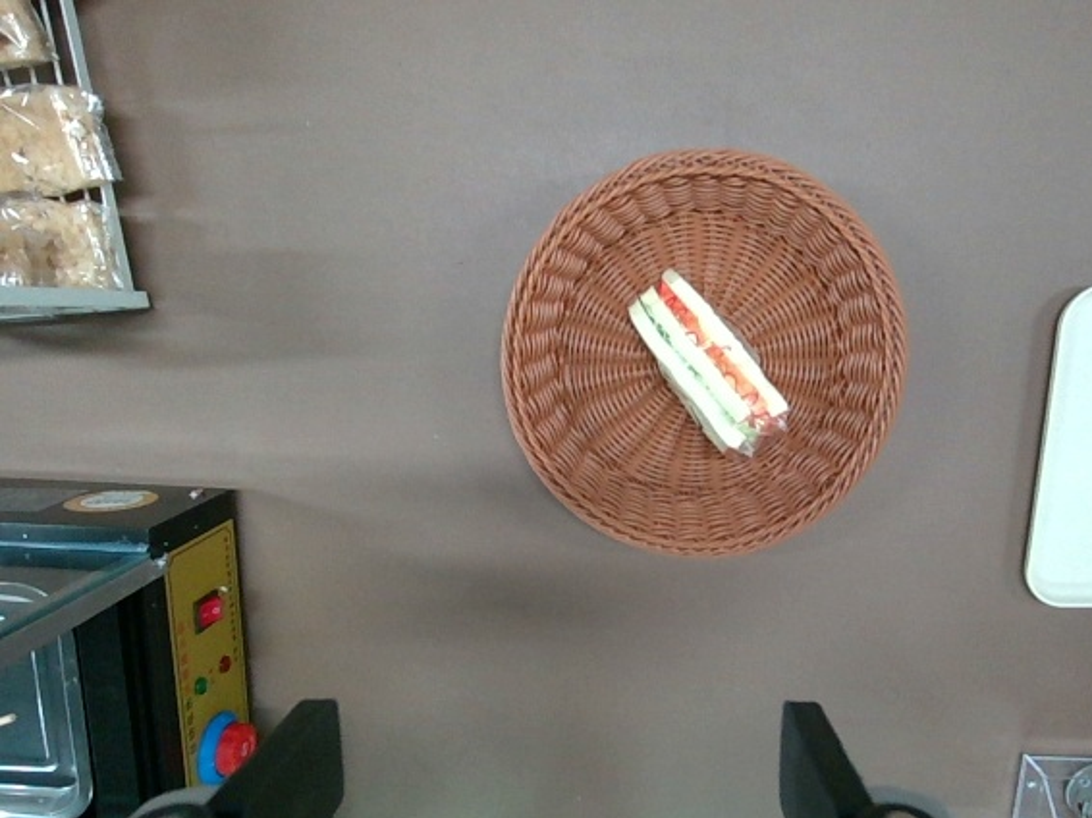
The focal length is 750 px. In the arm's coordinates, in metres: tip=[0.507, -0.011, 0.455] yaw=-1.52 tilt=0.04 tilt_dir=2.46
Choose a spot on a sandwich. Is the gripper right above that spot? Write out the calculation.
Sandwich: at (709, 365)
Going straight down, the gripper lands at: (620, 428)
Error right in the image: about 0.062 m
Error up in the image: about 0.055 m
Image right, in the arm's axes = (cos(yaw), sin(yaw)) = (cos(-1.52), sin(-1.52)) = (0.051, -0.999)
Image up, in the arm's axes = (-sin(yaw), cos(yaw)) = (0.999, 0.051)
Move = error right * image right + error up * image up = 0.062 * (0.051, -0.999) + 0.055 * (0.999, 0.051) = (0.058, -0.059) m
Goal = tip + move = (0.507, -0.011) + (0.058, -0.059) = (0.565, -0.070) m
Length of the move = sqrt(0.058^2 + (-0.059)^2) = 0.083 m
Lined up (within 0.02 m)? 0.083 >= 0.02, so no
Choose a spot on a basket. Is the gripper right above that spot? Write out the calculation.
Basket: at (579, 404)
Going straight down, the gripper lands at: (620, 428)
Error right in the image: about -0.033 m
Error up in the image: about 0.020 m
Image right, in the arm's axes = (cos(yaw), sin(yaw)) = (cos(-1.52), sin(-1.52)) = (0.051, -0.999)
Image up, in the arm's axes = (-sin(yaw), cos(yaw)) = (0.999, 0.051)
Move = error right * image right + error up * image up = -0.033 * (0.051, -0.999) + 0.020 * (0.999, 0.051) = (0.018, 0.034) m
Goal = tip + move = (0.507, -0.011) + (0.018, 0.034) = (0.525, 0.023) m
Length of the move = sqrt(0.018^2 + 0.034^2) = 0.038 m
Lined up (within 0.02 m)? 0.038 >= 0.02, so no
